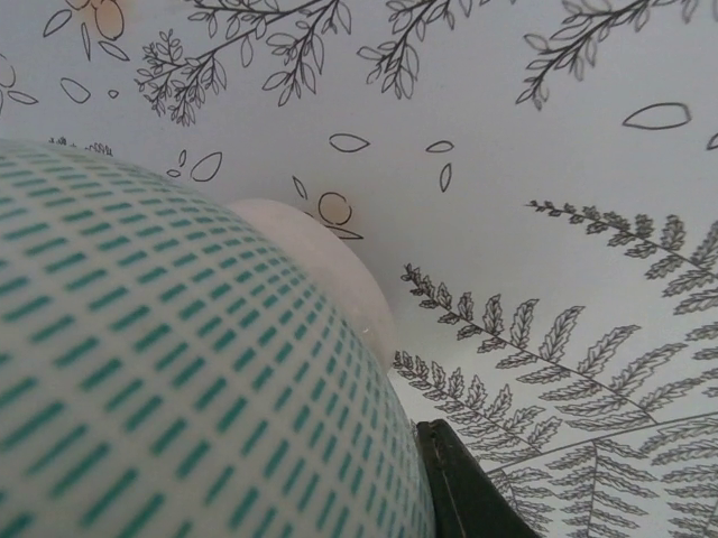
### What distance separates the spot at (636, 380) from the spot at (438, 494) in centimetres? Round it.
~5cm

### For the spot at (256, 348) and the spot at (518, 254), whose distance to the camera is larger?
The spot at (518, 254), I'd say.

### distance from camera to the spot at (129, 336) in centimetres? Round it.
Estimated at 5cm.

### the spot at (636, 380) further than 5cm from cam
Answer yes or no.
Yes.

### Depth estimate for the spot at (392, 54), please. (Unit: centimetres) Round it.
The camera is 8cm from the spot at (392, 54).

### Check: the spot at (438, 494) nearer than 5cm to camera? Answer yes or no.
No.

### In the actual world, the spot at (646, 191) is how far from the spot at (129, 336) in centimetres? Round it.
Just about 8cm.

